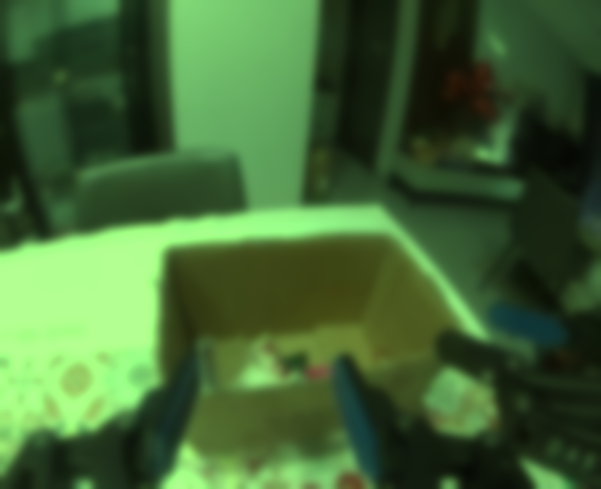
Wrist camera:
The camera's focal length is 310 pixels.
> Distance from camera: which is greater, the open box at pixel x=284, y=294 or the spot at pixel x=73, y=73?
spot at pixel x=73, y=73
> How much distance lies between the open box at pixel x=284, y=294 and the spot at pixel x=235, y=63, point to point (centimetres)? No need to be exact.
109
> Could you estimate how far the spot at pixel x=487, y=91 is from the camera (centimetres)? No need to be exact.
208
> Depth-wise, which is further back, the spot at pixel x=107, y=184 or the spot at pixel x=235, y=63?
spot at pixel x=235, y=63
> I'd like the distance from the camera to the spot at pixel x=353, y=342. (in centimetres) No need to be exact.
37
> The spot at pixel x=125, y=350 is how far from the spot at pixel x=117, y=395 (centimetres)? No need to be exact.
6
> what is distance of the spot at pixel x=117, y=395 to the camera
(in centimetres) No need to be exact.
27
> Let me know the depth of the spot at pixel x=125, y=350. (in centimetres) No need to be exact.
32
